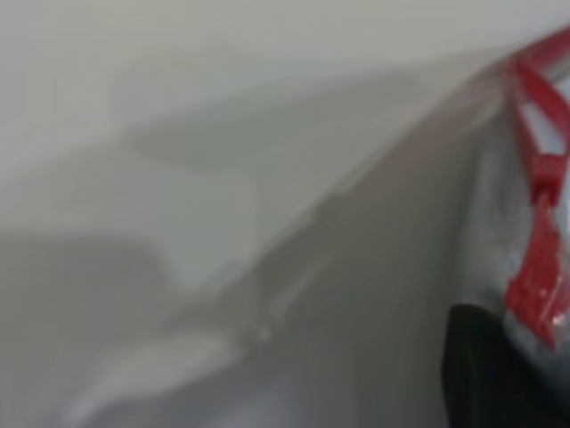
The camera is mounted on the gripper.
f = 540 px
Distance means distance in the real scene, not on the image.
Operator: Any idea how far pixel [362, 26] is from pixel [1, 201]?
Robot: 5.1 inches.
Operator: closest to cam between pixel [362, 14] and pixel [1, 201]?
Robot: Pixel [1, 201].
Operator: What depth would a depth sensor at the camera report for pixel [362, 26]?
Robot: 7.5 inches.
